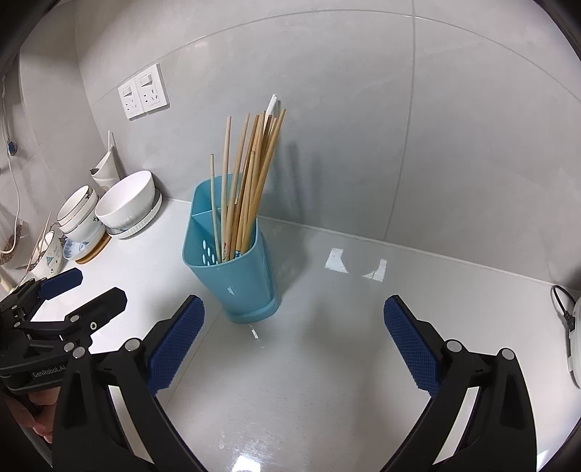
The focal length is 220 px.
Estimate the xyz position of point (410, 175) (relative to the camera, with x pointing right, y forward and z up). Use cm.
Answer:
(14.8, 25.0, 7.9)

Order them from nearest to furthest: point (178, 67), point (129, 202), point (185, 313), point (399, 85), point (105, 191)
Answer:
point (185, 313)
point (399, 85)
point (178, 67)
point (129, 202)
point (105, 191)

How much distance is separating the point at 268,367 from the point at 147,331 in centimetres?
20.4

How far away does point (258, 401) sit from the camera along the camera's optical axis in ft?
0.684

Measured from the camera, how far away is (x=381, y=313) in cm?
27.1

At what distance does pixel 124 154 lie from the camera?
46.1 cm

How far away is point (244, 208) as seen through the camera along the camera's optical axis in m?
0.239

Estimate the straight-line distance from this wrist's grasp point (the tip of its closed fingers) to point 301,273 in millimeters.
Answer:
202

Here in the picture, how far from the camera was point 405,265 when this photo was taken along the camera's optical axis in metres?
0.317

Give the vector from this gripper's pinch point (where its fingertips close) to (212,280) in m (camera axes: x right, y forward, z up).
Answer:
(-0.081, 0.076, -0.005)

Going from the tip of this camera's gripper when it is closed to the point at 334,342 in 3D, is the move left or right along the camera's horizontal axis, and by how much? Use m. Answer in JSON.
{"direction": "right", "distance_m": 0.048}

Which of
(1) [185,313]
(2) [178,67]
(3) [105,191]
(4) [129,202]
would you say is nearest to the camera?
(1) [185,313]

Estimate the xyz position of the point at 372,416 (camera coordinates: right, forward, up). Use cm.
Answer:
(8.8, 18.1, -20.2)

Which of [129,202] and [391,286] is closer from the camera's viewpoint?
[391,286]

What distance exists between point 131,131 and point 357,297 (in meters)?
0.589

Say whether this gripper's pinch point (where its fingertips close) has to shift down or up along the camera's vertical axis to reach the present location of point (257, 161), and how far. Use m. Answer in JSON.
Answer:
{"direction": "up", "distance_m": 0.119}

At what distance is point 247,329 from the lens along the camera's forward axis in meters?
0.276

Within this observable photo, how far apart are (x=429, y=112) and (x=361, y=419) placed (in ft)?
1.148

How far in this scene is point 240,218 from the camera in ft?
0.809

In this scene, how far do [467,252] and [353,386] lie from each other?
10.69 inches

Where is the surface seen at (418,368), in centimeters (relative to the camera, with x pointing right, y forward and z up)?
(4.9, 6.8, -5.2)

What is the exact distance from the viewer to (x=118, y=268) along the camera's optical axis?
372 millimetres

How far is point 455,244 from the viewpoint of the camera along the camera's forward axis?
0.942 feet

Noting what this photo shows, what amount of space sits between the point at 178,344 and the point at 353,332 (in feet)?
0.762

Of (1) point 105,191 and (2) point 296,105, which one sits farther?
(1) point 105,191

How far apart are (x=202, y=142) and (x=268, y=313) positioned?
0.302 m
